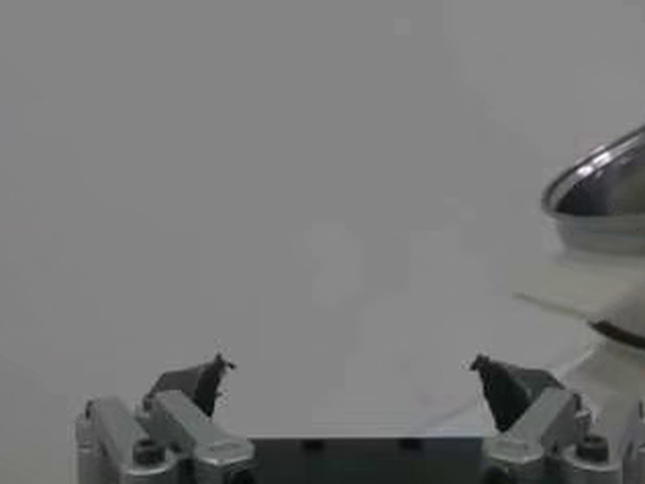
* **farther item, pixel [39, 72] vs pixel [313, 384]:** Pixel [313, 384]
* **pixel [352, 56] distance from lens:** 24 inches
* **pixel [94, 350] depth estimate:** 25 inches
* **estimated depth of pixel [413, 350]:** 27 inches
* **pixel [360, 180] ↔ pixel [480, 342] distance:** 8 inches
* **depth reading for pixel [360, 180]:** 25 inches
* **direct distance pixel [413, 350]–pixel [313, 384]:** 4 inches
